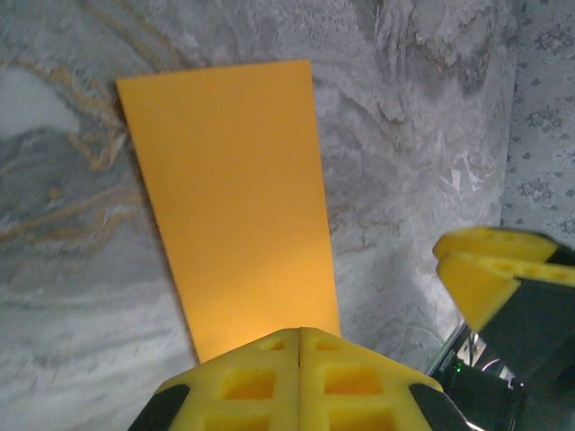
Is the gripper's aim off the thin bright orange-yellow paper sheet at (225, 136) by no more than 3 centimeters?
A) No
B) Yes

A

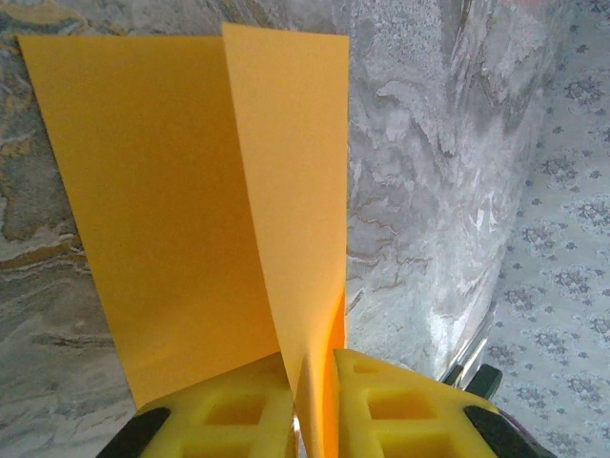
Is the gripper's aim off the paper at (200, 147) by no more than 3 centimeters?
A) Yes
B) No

B

